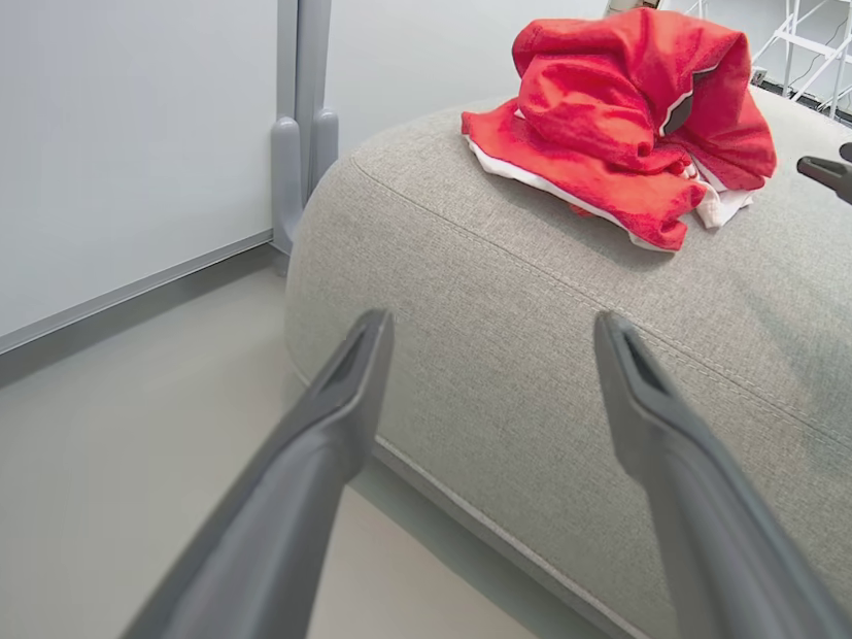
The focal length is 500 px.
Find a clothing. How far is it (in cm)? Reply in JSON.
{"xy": [631, 133], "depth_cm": 32.1}
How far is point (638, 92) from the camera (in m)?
0.338
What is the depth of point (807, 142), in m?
0.636
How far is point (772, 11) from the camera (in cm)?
306.4
